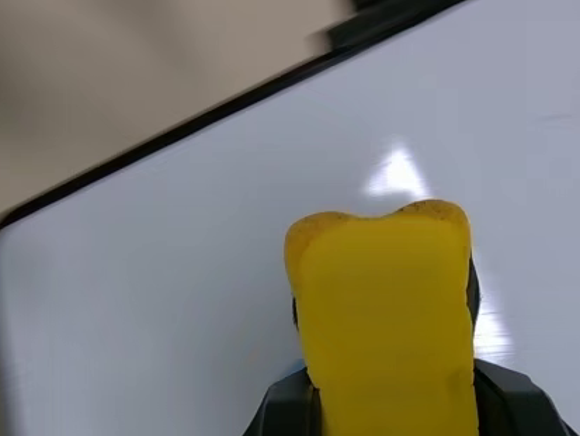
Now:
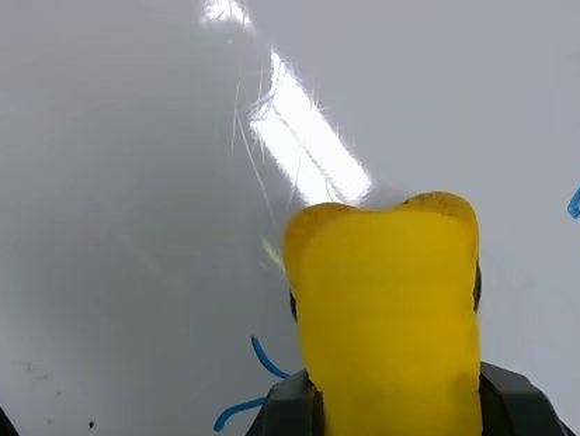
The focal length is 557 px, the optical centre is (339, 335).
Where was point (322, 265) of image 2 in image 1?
moved
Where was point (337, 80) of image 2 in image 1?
out of view
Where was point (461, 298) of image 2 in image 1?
moved
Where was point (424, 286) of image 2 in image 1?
moved
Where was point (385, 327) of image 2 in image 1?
moved
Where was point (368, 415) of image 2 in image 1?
moved
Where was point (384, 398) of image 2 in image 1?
moved
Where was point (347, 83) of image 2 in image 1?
out of view
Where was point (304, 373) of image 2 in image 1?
on the gripper
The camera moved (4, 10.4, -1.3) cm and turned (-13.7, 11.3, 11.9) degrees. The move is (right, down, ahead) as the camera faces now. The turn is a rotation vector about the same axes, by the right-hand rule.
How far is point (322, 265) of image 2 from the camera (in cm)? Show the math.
Same point in image 1: it moved, so can't triangulate
Estimated depth ≈ 8.9 cm
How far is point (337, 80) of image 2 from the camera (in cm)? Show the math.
Same point in image 1: out of view, so can't triangulate
Estimated depth ≈ 12.6 cm
